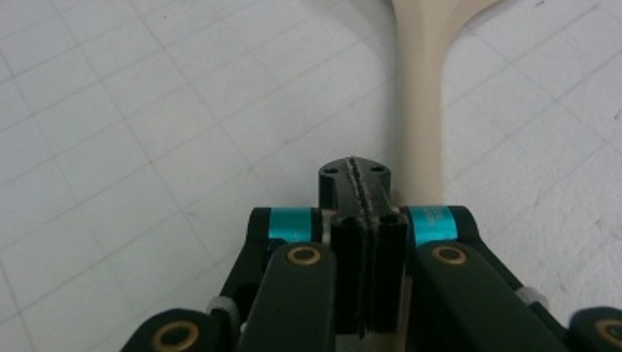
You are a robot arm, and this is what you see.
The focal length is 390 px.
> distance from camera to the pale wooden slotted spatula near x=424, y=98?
12.3 cm.
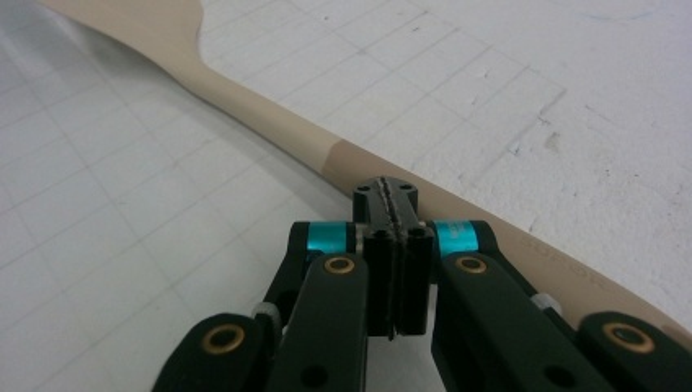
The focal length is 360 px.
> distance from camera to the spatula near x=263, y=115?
13.4 cm.
